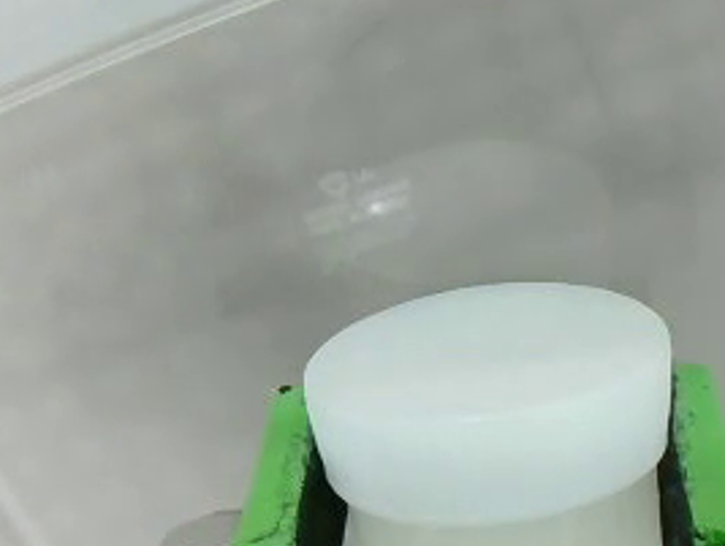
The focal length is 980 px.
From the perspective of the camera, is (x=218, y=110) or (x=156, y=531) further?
(x=156, y=531)

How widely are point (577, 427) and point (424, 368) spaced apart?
0.073 feet

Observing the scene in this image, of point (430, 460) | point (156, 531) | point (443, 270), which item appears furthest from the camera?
point (156, 531)

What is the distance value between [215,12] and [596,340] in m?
0.08

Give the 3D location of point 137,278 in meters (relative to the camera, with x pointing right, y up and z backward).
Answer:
(-0.039, -0.001, -0.169)

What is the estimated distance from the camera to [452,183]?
0.16 metres

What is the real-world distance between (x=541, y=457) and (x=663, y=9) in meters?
0.07

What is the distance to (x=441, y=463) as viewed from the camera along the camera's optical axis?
4.72 inches

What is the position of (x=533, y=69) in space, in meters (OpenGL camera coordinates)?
(0.026, 0.032, -0.150)

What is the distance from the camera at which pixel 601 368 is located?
0.12 m

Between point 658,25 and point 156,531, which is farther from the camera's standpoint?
point 156,531

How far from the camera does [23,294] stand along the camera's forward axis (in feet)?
0.56

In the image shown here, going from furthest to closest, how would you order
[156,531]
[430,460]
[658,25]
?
[156,531]
[658,25]
[430,460]

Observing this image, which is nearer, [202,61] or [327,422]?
[327,422]

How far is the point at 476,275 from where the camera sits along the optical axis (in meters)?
0.17

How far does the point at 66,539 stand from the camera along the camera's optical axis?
194 millimetres

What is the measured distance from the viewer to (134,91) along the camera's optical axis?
15.4 centimetres

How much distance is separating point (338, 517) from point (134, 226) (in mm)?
62

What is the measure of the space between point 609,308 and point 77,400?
0.333 feet

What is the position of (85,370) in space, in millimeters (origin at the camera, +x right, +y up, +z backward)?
(-51, -18, -177)

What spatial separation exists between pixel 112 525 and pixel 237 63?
98mm

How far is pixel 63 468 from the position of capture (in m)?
0.19

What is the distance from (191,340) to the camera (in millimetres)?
173
